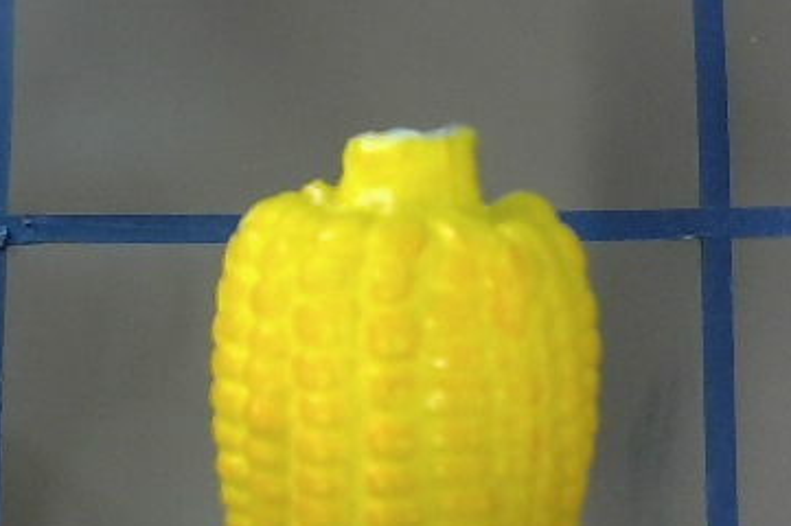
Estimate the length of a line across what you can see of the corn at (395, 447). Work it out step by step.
True size ≈ 5.0 cm
Endpoints: (218, 447), (592, 447)
Size in pixels = 592 - 218 = 374 px
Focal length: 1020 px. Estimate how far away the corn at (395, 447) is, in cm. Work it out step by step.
Distance = focal length · true size / size in pixels = 1020 · 5.0 / 374 = 13.6 cm
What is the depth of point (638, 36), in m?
0.337
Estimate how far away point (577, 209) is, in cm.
33.5
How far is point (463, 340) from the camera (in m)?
0.125
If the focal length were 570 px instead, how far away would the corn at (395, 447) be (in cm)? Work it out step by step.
Distance = focal length · true size / size in pixels = 570 · 5.0 / 374 = 7.6 cm
